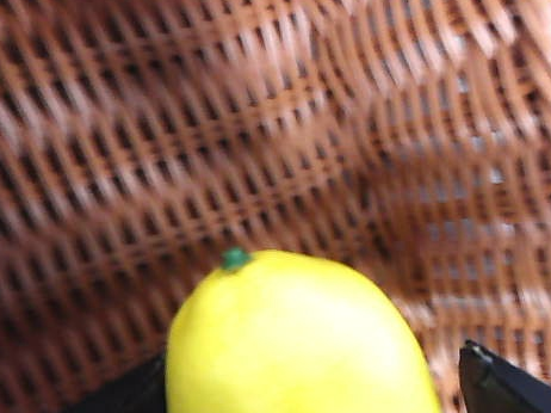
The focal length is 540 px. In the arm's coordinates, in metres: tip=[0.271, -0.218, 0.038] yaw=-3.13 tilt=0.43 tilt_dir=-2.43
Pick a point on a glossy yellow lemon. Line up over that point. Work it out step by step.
Glossy yellow lemon: at (303, 406)
Where the gripper would land: (323, 360)
Offset right in the picture: about -0.014 m
Offset up in the picture: about 0.002 m
Picture right, in the arm's axes = (cos(yaw), sin(yaw)) = (cos(-3.13), sin(-3.13)) = (-1.000, -0.012)
Picture up, in the arm's axes = (-sin(yaw), cos(yaw)) = (0.012, -1.000)
Move = offset right * picture right + offset up * picture up = -0.014 * (-1.000, -0.012) + 0.002 * (0.012, -1.000) = (0.014, -0.002) m
Target = tip + move = (0.271, -0.218) + (0.014, -0.002) = (0.285, -0.220) m
Distance to move = sqrt(0.014^2 + (-0.002)^2) = 0.014 m
Lined up already (within 0.02 m)? 0.014 < 0.02, so yes
